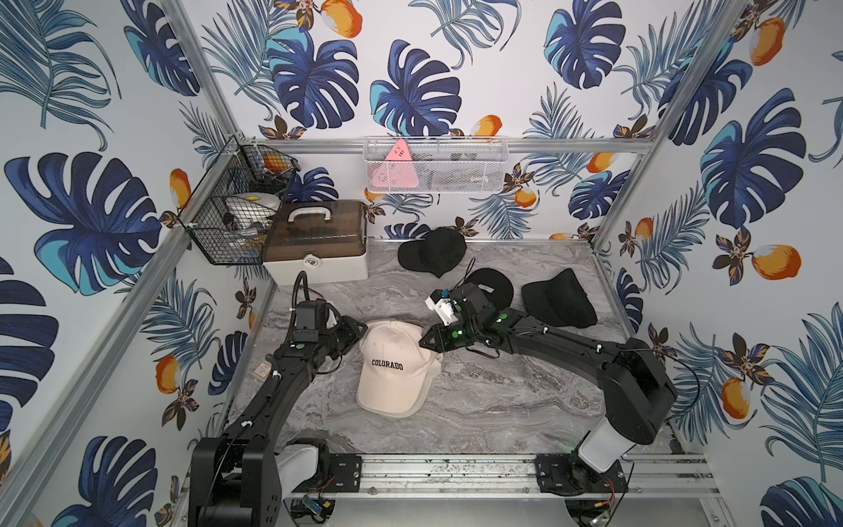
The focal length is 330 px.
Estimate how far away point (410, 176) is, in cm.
89.7
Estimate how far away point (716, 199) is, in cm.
75.4
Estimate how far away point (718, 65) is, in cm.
75.9
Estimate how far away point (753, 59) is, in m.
0.677
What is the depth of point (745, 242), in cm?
67.9
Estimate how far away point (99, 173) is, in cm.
55.3
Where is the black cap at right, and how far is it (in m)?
(562, 300), 1.030 m
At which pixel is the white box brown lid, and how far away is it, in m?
(309, 240), 1.126 m
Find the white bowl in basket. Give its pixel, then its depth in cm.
(257, 211), 81.8 cm
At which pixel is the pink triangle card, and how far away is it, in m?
(397, 171), 0.905 m
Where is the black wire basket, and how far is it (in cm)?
(232, 219), 85.3 cm
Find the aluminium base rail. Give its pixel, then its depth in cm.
(650, 476), 77.4 cm
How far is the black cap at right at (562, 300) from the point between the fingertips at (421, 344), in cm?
49.4
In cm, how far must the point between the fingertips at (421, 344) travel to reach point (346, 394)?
25.6
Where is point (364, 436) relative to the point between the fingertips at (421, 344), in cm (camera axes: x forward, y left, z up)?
-1.1, 14.2, -22.8
